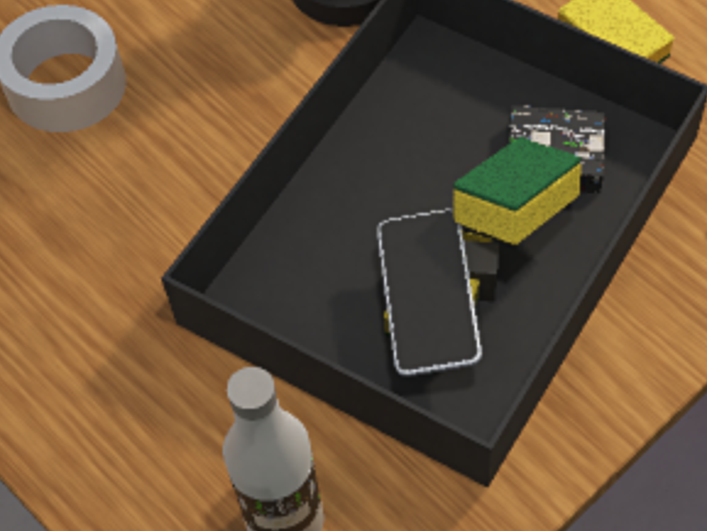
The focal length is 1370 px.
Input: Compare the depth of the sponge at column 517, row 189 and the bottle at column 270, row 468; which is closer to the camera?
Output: The bottle is closer.
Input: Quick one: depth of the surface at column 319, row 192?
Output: Its depth is about 123.6 centimeters.
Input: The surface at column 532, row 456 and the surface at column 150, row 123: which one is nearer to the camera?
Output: I'd say the surface at column 532, row 456.
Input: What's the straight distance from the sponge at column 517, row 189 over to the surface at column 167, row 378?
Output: That's roughly 32.7 centimeters.
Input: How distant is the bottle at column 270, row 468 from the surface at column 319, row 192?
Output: My estimate is 36.5 centimeters.
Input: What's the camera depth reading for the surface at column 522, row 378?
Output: Depth: 112.8 centimeters.
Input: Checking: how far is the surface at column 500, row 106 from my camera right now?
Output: 127.7 centimeters from the camera.
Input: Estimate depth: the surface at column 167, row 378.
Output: Its depth is about 114.9 centimeters.
